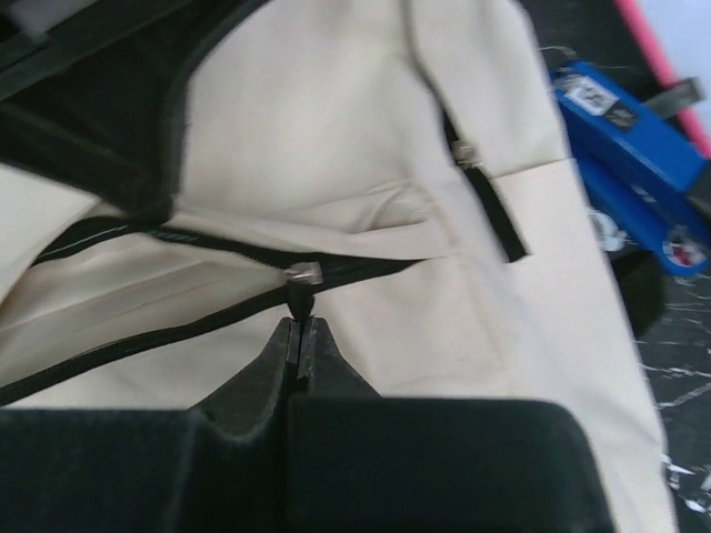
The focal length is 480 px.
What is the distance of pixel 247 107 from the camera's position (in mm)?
211

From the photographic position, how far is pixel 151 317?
191 mm

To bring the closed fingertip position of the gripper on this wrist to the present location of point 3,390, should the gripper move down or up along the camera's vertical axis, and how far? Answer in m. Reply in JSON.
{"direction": "down", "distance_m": 0.030}

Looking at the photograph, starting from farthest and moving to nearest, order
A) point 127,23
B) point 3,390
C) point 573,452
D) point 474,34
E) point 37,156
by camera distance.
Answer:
point 474,34, point 3,390, point 37,156, point 127,23, point 573,452

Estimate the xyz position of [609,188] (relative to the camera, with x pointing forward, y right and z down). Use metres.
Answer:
(0.275, 0.141, -0.044)

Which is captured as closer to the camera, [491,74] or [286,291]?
[286,291]

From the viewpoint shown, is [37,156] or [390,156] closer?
[37,156]

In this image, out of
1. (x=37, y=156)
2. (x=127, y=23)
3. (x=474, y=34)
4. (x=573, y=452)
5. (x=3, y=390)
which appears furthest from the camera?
(x=474, y=34)

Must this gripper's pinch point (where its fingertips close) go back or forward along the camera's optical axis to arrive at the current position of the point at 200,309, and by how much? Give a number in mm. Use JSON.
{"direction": "forward", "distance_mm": 46}

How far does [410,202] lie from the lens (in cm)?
21.1

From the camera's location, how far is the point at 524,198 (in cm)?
22.7

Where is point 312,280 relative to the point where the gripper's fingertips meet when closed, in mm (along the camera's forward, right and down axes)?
(45, -1, -14)

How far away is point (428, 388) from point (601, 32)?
0.227 metres

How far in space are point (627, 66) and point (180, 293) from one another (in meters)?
0.275

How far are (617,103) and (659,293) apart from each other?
12.4cm

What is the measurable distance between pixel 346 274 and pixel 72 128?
111 millimetres

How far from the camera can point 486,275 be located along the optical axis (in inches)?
8.26

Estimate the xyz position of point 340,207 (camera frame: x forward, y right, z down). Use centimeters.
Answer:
(21.1, -0.7, -2.6)

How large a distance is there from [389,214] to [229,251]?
0.230 ft

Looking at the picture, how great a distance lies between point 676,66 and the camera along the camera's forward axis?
0.825 ft

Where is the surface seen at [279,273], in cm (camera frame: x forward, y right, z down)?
(19.9, -3.2, 0.3)

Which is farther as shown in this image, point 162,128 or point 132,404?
point 132,404

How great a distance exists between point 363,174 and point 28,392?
0.165 metres

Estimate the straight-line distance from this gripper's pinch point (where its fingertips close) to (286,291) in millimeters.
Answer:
48

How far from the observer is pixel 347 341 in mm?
198

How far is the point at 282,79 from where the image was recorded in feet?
0.699

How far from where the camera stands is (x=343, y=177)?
21.7 centimetres
